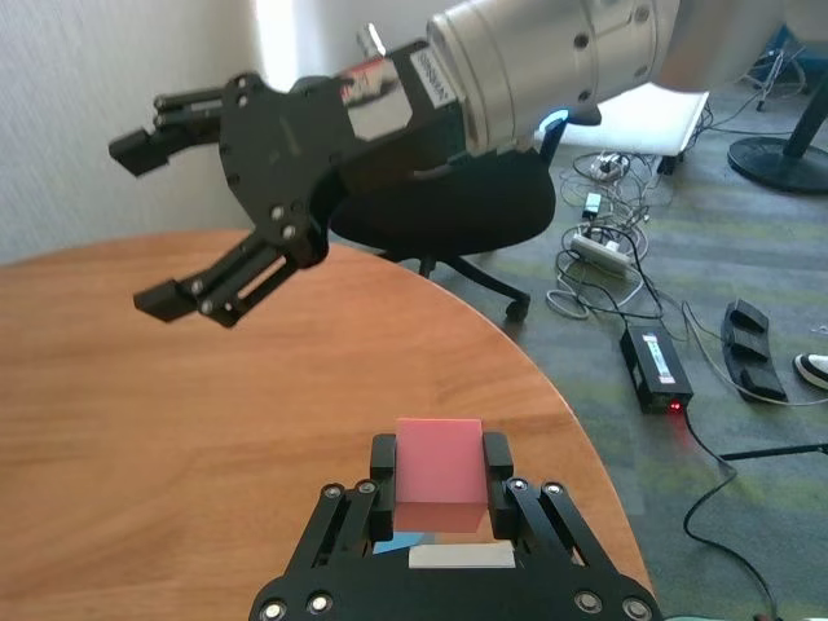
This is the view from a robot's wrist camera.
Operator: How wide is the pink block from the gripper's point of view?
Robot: I'd estimate 29 mm.
